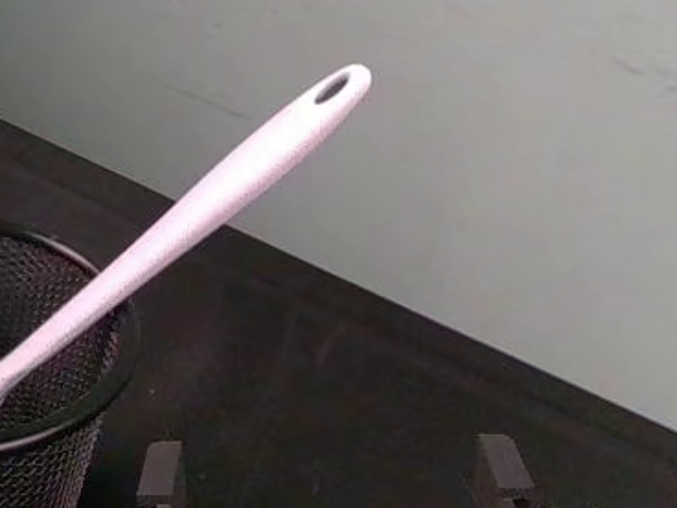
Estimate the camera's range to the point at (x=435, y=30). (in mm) 676
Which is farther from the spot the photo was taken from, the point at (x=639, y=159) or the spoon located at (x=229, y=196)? point at (x=639, y=159)
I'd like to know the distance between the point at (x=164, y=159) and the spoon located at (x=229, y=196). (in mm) 658
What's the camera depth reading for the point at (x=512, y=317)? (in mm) 792
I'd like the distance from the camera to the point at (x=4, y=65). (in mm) 802
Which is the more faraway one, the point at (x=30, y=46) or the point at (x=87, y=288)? point at (x=30, y=46)
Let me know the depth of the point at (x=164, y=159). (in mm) 805
